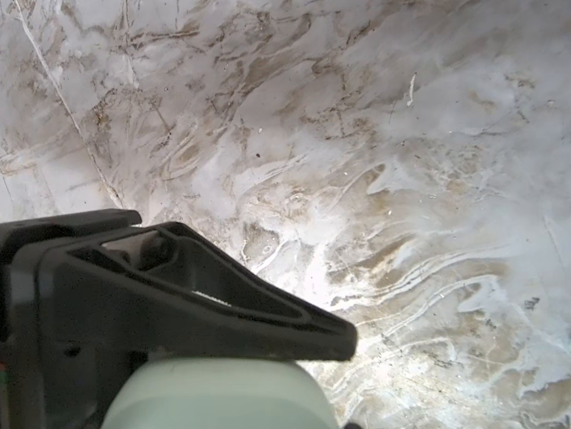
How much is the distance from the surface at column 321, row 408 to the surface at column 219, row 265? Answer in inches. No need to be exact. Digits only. 2
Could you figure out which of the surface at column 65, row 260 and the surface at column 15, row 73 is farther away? surface at column 15, row 73
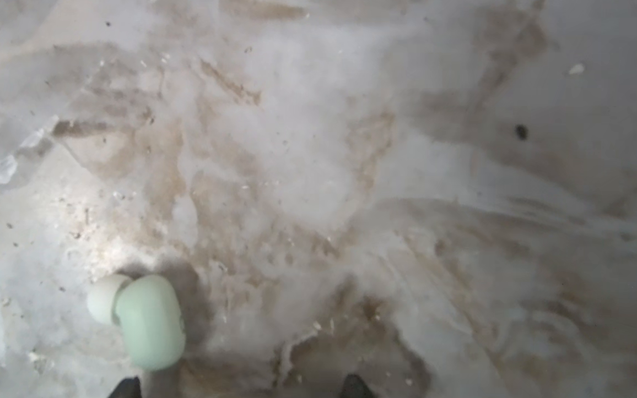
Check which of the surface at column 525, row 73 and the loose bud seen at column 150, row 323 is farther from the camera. surface at column 525, row 73
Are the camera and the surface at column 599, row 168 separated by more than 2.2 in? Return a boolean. True
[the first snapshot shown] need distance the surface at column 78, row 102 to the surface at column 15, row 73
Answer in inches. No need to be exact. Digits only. 5
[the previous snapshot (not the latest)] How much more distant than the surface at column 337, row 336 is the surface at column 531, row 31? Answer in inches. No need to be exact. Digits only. 6
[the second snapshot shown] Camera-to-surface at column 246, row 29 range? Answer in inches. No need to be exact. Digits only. 4
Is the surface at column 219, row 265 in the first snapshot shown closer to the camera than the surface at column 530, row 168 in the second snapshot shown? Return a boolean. False
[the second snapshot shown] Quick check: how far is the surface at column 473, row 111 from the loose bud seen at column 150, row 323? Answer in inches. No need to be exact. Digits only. 4
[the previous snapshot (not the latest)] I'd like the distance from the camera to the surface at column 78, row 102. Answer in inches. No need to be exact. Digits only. 15
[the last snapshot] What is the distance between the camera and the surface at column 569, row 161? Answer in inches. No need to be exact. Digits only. 4
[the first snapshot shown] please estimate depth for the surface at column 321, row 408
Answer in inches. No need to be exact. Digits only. 4
